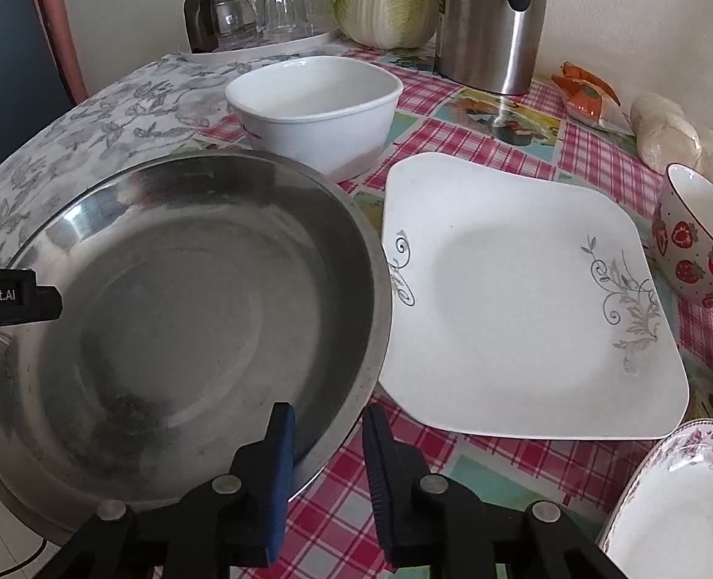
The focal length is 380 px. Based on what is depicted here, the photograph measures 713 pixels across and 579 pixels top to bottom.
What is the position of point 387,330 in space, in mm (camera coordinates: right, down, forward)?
(12, 15, 140)

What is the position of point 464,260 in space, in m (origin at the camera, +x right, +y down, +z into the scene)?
(0.060, -0.016, 0.202)

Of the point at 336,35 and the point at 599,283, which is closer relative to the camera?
the point at 599,283

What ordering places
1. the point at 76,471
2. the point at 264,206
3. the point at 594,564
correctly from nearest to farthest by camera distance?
the point at 594,564
the point at 76,471
the point at 264,206

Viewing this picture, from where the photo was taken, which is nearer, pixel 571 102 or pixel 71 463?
pixel 71 463

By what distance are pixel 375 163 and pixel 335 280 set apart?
123 mm

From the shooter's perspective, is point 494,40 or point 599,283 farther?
point 494,40

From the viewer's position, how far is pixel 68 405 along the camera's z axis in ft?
0.47

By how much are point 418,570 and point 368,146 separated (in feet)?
0.77

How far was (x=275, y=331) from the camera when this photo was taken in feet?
0.58

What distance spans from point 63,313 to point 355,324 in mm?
180

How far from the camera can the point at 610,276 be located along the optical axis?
193 millimetres

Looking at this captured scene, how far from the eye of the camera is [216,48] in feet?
1.51

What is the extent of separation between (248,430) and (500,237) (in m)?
0.17

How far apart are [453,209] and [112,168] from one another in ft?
0.96

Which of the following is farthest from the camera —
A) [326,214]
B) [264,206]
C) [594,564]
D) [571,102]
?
[571,102]

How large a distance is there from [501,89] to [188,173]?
0.36 m

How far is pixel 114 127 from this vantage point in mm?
330

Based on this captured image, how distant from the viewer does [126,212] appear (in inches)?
8.59

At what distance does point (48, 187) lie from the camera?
0.27 m

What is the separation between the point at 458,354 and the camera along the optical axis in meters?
0.17

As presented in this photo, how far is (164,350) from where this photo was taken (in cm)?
16.8

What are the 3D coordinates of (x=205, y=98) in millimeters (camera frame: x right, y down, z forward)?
(-162, -217, 354)
